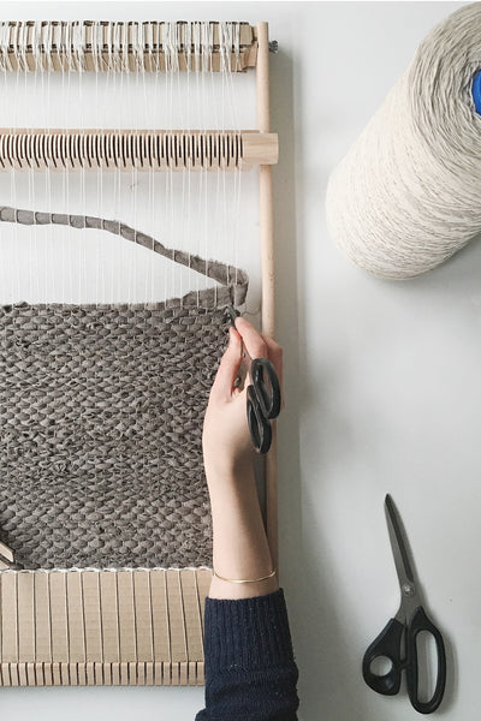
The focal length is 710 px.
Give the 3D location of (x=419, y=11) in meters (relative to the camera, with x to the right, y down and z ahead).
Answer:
(0.27, -0.53, 1.08)

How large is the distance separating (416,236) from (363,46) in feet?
1.32

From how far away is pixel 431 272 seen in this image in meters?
1.06

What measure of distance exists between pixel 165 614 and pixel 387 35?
917mm

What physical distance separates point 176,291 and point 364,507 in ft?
1.40

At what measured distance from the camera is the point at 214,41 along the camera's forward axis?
3.29 feet

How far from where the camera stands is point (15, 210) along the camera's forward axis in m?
0.99

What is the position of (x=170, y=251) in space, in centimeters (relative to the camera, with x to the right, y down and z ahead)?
(-10, -16, 101)

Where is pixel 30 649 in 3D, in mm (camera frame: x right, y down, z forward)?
(-294, 406, 990)

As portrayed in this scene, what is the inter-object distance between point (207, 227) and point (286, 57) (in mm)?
288

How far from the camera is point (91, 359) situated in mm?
994

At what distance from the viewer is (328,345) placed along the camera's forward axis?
106cm

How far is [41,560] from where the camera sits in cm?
100

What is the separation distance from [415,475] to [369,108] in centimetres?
56

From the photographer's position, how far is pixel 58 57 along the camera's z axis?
101 centimetres

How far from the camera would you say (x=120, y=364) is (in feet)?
3.26

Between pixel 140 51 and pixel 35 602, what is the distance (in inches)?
31.0

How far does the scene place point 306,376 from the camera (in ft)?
3.48
